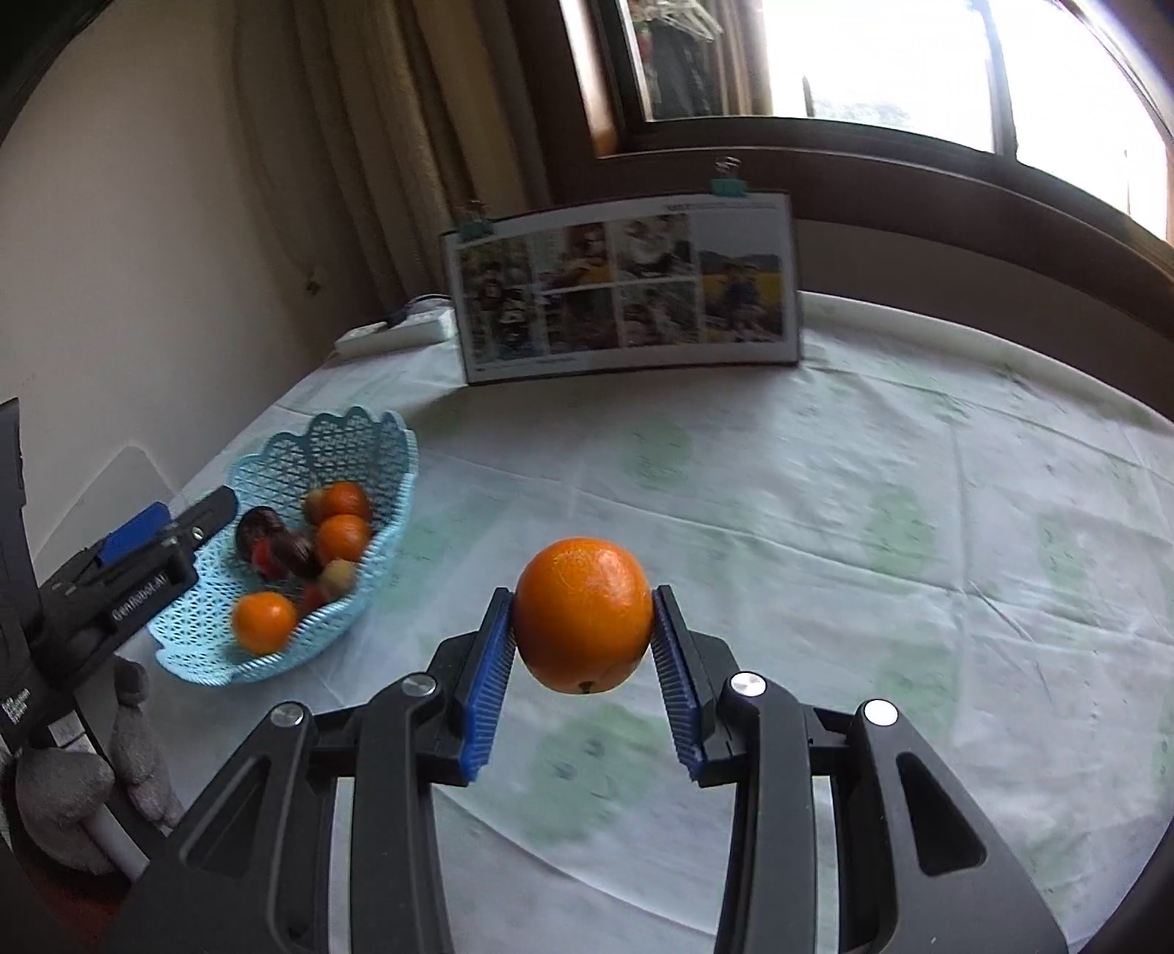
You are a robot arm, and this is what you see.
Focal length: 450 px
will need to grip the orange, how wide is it roughly 35 mm
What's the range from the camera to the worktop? roughly 214 mm
